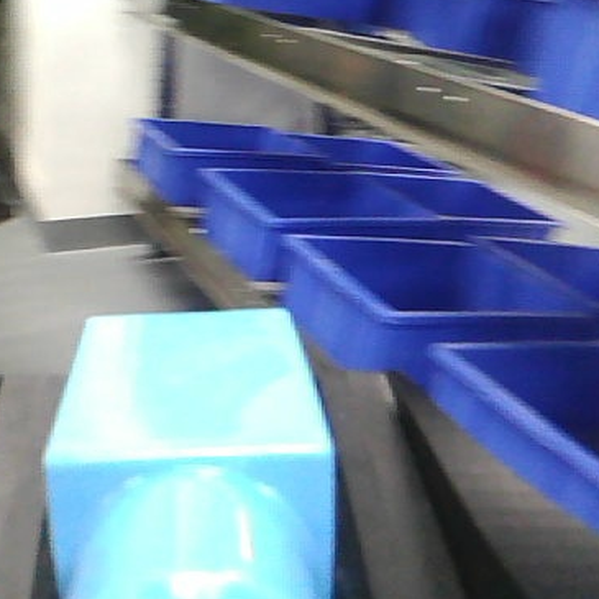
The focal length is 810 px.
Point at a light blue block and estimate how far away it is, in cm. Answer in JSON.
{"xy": [191, 452], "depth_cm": 8.4}
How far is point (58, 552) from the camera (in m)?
0.085
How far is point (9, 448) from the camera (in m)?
0.096
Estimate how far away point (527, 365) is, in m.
1.122
